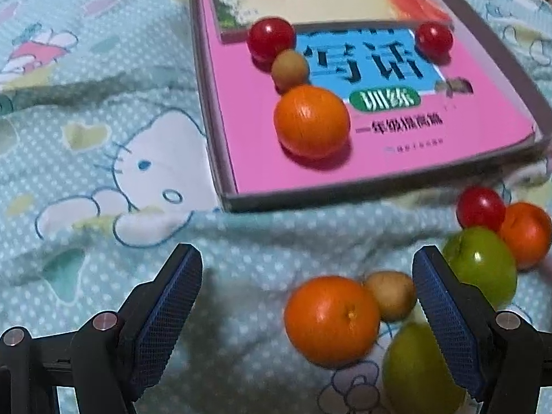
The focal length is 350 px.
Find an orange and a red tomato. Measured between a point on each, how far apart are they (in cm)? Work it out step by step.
Orange: pixel (312, 123), depth ≈ 16.5 cm
Red tomato: pixel (270, 39), depth ≈ 20.2 cm
Offset across the image ≈ 6.1 cm
Depth offset = 20.2 - 16.5 = 3.7 cm
Total distance = √(offset across the image² + depth offset²) = √(6.1² + 3.7²) = 7.1 cm
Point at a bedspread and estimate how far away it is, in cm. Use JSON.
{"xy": [36, 134], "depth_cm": 16.3}
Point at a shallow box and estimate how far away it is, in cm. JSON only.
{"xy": [482, 31], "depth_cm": 25.8}
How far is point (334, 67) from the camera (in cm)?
22.9
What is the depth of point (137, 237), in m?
0.13
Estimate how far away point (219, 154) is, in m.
0.17
